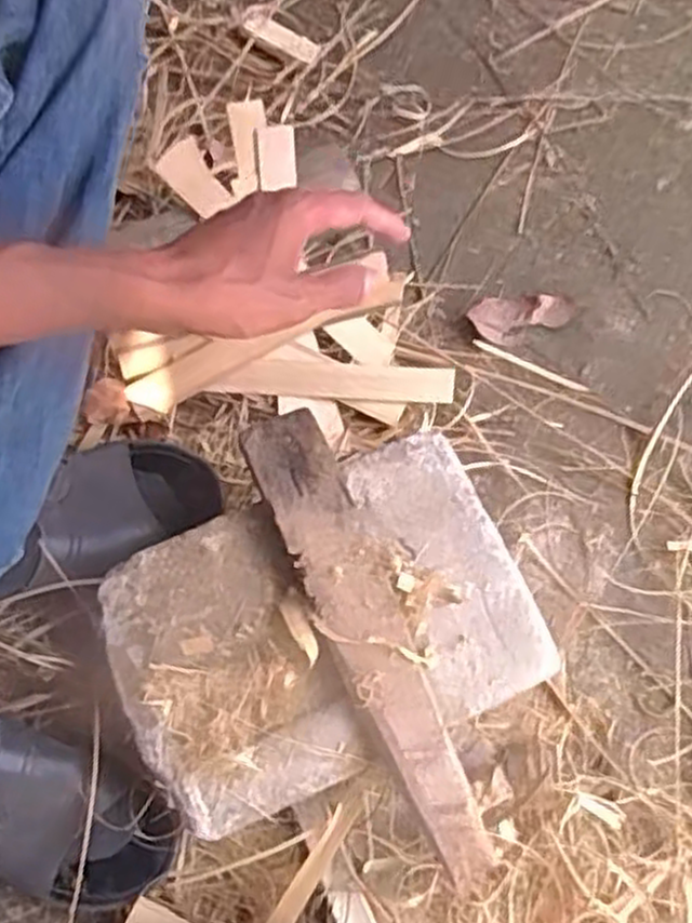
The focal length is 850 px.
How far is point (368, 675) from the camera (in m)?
0.552
